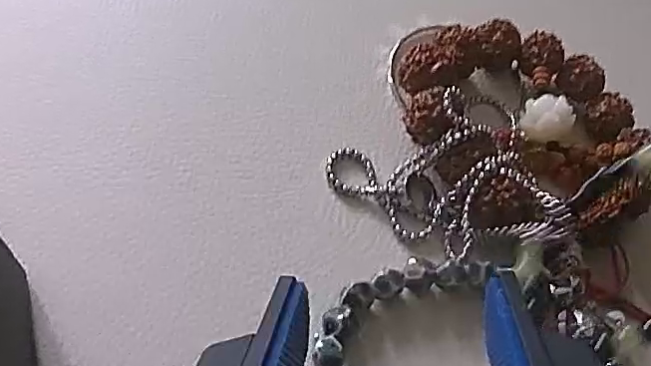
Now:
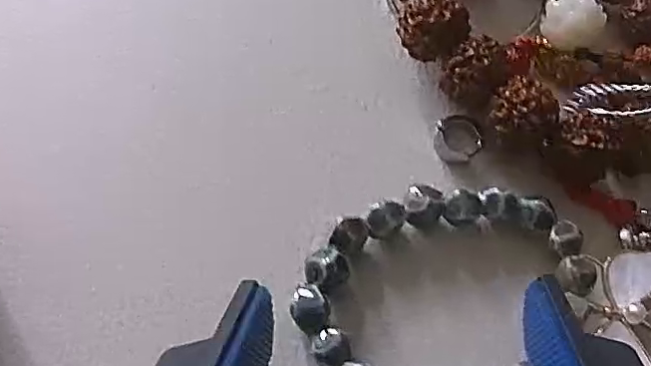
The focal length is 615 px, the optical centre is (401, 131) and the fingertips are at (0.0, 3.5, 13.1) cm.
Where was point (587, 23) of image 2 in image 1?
[559, 122]
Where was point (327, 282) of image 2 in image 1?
[342, 333]
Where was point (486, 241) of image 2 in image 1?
[468, 305]
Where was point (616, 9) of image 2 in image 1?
[583, 108]
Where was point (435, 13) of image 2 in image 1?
[438, 109]
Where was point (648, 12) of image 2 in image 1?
[610, 113]
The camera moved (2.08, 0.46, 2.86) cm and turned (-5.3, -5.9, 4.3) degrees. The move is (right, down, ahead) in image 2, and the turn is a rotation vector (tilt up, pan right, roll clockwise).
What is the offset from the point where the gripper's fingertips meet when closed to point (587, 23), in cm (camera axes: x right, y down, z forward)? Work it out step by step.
In image 1: (559, 122)
Lens distortion: too large to triangulate
Depth by eye ~ 16.9 cm
Right of the camera ~ 5.4 cm
Down from the camera ~ -3.1 cm
From the fingertips = (right, down, depth) - fingertips = (5.4, -3.1, 16.9) - (0.0, 3.5, 13.1) = (5.4, -6.6, 3.8) cm
Between the fingers? no
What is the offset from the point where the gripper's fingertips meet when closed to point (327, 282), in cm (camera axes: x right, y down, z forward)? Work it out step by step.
In image 1: (342, 333)
Lens distortion: small
With the camera's turn undone = (342, 333) rotated by (5.3, 5.9, -4.3) degrees = (419, 272)
Shift in x = 419 - 327 = 92 px
Pixels from centre = 419 - 401 = 18 px
Depth = (focal length * move right - pixels from centre * move ahead) / shift = (615 * 2.08 - 18 * 2.86) / 92 = (1279.2 - 51.48) / 92 = 1227.72 / 92 = 13.3 cm
Right of the camera = (x - centre x) * depth / focal length = (327 - 401) * 13.3 / 615 = -1.6 cm
Down from the camera = (y - centre y) * depth / focal length = (282 - 131) * 13.3 / 615 = 3.3 cm
From the fingertips = (right, down, depth) - fingertips = (-1.6, 3.3, 13.3) - (0.0, 3.5, 13.1) = (-1.6, -0.2, 0.2) cm
Between the fingers? yes
